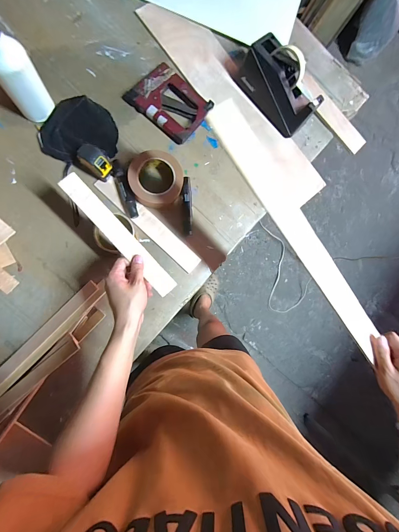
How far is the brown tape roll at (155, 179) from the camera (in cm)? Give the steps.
Edge pixels: (155, 150), (155, 208)
Physical span ≈ 12.8 cm
Span in pixels = 208 - 150 = 58 px
Focal length ≈ 260 px
Distance = focal length · physical span / span in pixels = 260 · 12.8 / 58 = 57.4 cm
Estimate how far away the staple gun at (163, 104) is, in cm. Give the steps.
Edge pixels: (141, 78), (198, 126)
Physical span ≈ 17.5 cm
Span in pixels = √((198 - 141)² + (126 - 78)²) = 75 px
Distance = focal length · physical span / span in pixels = 260 · 17.5 / 75 = 60.7 cm
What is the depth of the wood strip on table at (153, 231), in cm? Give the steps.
Edge pixels: (99, 181), (194, 269)
Physical span ≈ 29.4 cm
Span in pixels = √((194 - 99)² + (269 - 181)²) = 129 px
Distance = focal length · physical span / span in pixels = 260 · 29.4 / 129 = 59.3 cm
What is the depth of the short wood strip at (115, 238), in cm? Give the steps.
Edge pixels: (65, 177), (170, 292)
Physical span ≈ 28.3 cm
Span in pixels = √((170 - 65)² + (292 - 177)²) = 156 px
Distance = focal length · physical span / span in pixels = 260 · 28.3 / 156 = 47.2 cm
